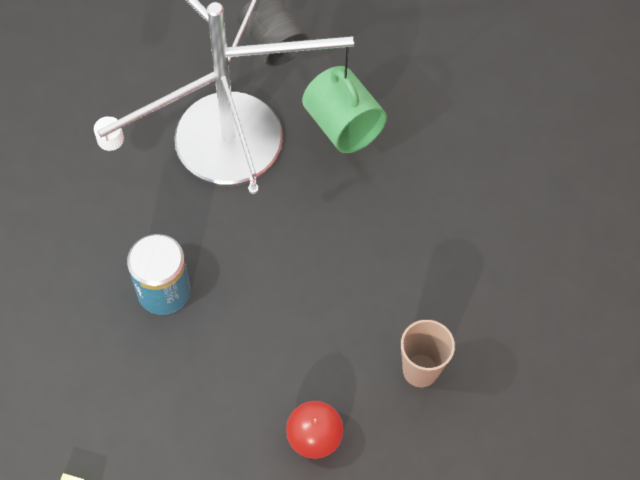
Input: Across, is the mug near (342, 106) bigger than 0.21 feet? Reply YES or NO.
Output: YES
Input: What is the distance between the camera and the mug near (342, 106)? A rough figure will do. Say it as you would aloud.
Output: five feet
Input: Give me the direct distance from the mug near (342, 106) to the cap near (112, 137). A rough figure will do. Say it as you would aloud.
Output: one foot
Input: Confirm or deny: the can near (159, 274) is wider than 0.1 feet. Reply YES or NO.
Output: YES
